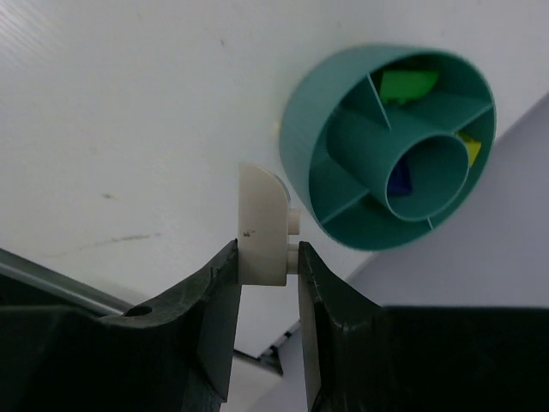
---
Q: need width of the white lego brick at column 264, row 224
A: Around 1.0 inches
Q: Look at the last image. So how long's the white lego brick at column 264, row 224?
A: Around 1.7 inches
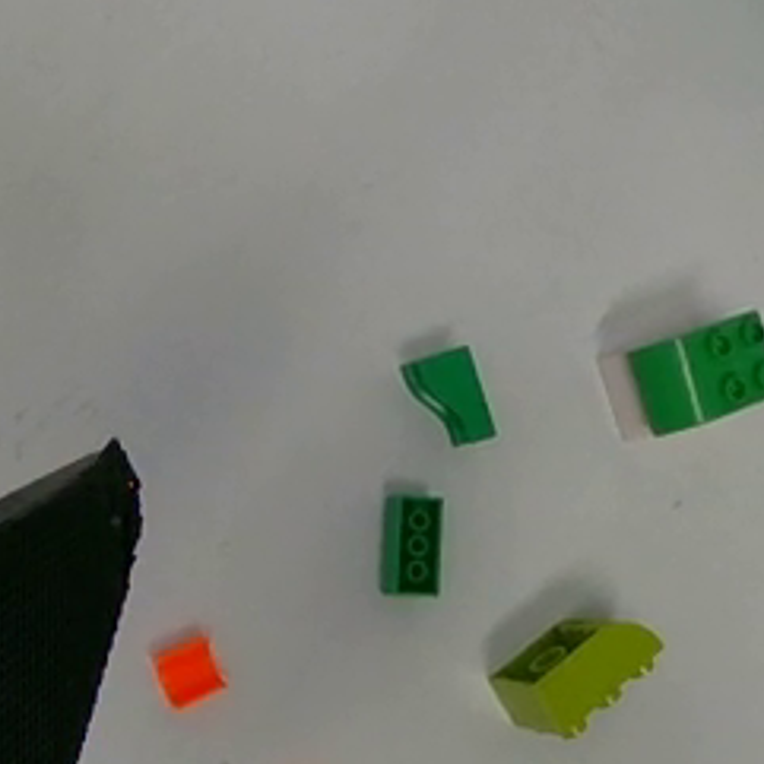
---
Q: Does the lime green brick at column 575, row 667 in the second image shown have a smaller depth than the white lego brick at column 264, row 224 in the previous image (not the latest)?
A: No
